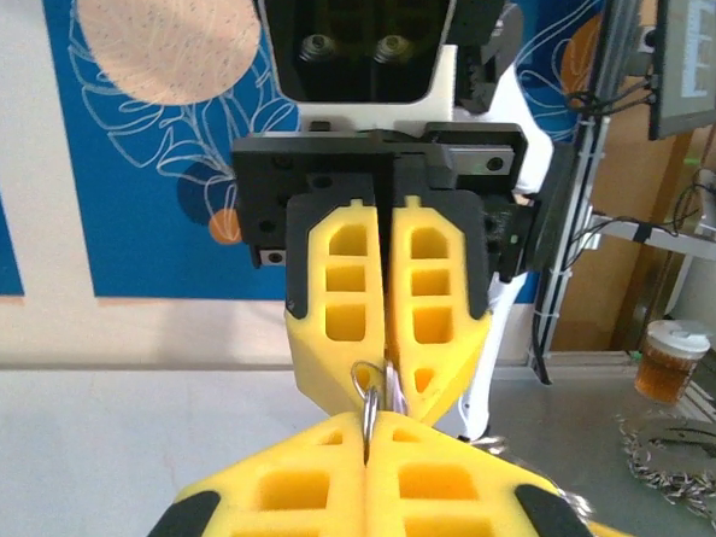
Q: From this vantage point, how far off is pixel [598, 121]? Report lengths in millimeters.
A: Somewhere near 702 mm.
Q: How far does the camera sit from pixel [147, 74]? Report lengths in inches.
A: Around 26.0 in.
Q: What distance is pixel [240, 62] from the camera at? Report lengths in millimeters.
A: Close to 665 mm.
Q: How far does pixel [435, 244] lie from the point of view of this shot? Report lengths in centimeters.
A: It's roughly 14.1 cm from the lens.
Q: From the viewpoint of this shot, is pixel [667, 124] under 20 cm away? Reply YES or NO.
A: NO.
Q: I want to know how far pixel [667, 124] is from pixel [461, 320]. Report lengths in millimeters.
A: The distance is about 590 mm.
